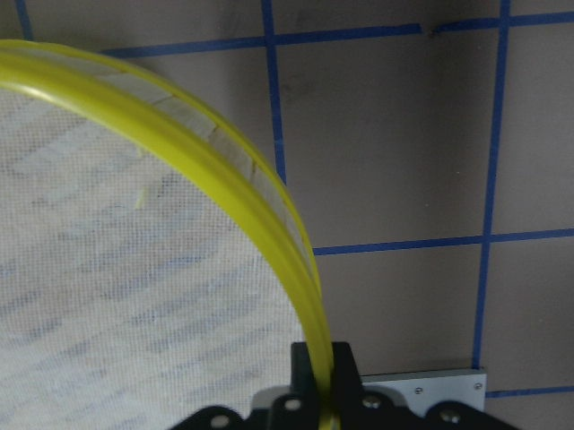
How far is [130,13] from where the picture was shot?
16.11 inches

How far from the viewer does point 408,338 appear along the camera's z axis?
54.4cm

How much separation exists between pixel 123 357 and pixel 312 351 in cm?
8.9

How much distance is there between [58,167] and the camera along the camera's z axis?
135 millimetres

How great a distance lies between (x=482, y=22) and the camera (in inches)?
16.29

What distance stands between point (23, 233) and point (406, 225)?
41.4cm

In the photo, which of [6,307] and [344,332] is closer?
[6,307]

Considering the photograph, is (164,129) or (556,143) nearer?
(164,129)

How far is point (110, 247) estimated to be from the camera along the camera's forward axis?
0.487 ft

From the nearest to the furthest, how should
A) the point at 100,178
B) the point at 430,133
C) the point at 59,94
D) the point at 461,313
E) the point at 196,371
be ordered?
the point at 59,94, the point at 100,178, the point at 196,371, the point at 430,133, the point at 461,313

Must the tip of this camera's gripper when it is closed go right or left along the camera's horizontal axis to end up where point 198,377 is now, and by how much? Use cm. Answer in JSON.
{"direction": "left", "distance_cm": 4.9}

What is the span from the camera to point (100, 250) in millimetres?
149

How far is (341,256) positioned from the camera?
50.3cm

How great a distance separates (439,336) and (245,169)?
50.7 centimetres

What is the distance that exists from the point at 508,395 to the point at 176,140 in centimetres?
64.4

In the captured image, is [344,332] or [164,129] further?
[344,332]

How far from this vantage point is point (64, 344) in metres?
0.16

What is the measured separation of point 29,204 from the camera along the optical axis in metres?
0.14

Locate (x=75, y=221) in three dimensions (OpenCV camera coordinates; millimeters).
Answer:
(-75, 3, 144)

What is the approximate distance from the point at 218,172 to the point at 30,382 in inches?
5.37

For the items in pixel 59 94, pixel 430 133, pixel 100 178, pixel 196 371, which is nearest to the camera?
pixel 59 94

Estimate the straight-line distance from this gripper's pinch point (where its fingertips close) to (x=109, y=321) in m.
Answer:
0.08

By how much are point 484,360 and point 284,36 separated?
1.584 ft

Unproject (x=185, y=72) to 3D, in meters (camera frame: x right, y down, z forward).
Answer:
(-0.111, -0.145, 0.428)

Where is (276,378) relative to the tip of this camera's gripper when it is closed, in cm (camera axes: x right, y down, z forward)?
(-1.7, 0.5, 0.2)

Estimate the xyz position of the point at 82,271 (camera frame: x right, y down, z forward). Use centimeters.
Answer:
(-7.7, 2.2, 15.2)

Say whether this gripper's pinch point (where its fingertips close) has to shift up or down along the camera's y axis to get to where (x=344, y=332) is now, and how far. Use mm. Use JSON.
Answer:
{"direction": "down", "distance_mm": 97}
